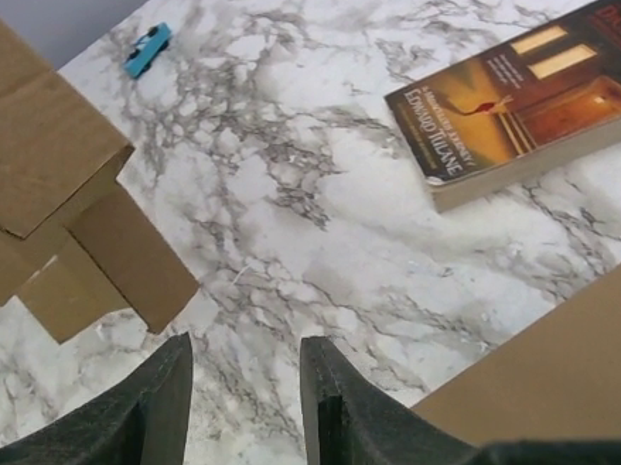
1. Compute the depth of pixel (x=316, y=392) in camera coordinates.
0.102 m.
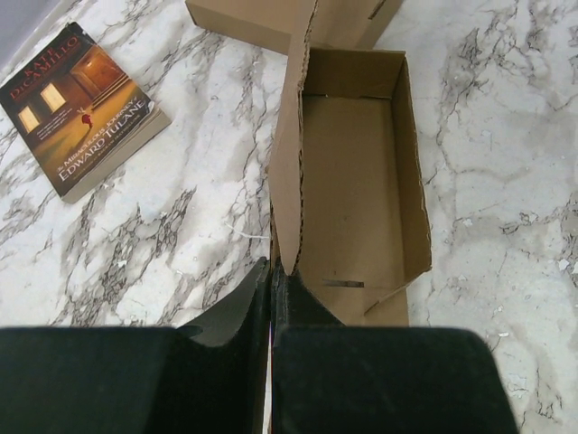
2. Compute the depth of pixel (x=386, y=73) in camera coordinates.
0.293 m.
